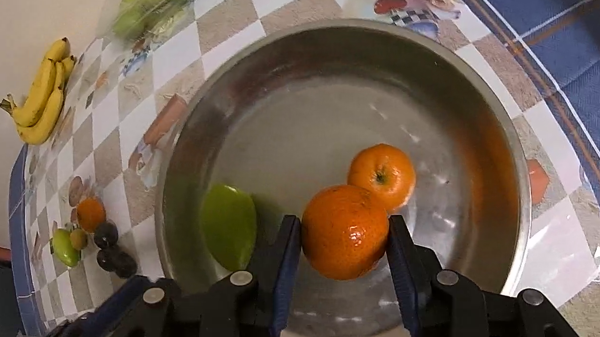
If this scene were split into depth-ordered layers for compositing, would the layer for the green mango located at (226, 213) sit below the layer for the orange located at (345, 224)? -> yes
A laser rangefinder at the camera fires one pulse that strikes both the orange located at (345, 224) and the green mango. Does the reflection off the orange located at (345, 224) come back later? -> no
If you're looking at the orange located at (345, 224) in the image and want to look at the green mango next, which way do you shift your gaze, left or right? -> left
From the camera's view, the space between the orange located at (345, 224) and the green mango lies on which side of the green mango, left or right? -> right
